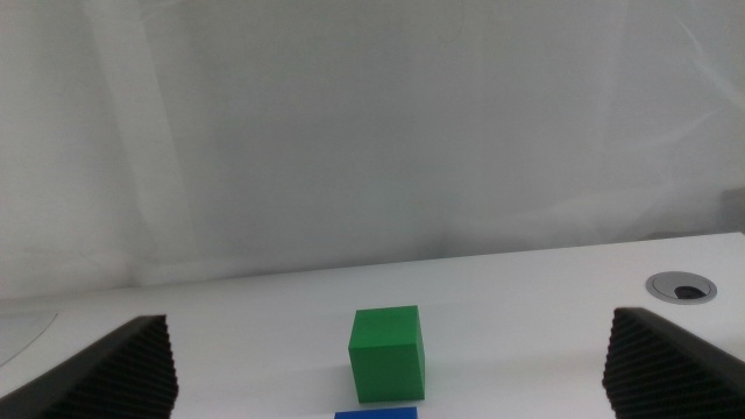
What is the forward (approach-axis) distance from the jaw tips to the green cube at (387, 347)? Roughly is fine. 22 cm
